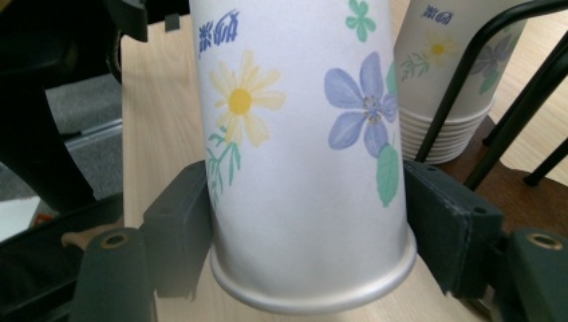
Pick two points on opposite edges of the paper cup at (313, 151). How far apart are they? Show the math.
Real size ≈ 4.3 cm
Edges: (205, 160), (400, 145)
Apparent size = √((400 − 205)² + (160 − 145)²) = 196 px
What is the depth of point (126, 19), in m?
0.103
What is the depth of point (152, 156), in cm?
25.8
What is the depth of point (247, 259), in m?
0.060
